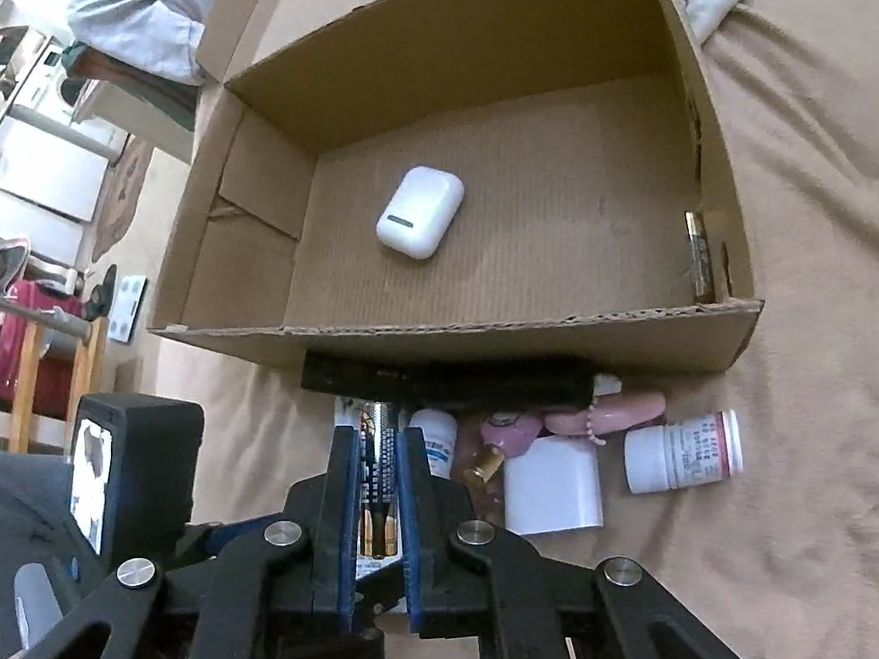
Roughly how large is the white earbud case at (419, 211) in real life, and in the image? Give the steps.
Real span ≈ 5.4 cm
Edge pixels: (399, 252), (440, 170)
Span in pixels = √((440 − 399)² + (252 − 170)²) = 92 px
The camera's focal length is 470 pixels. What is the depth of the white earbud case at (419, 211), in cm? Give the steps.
Distance from the camera = focal length × real span / span in pixels = 470 × 5.4 / 92 = 27.6 cm
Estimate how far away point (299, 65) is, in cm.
26.5
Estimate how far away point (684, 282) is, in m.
0.184
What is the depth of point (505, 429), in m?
0.186
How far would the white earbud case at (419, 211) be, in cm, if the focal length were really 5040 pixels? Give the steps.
Distance from the camera = focal length × real span / span in pixels = 5040 × 5.4 / 92 = 295.8 cm
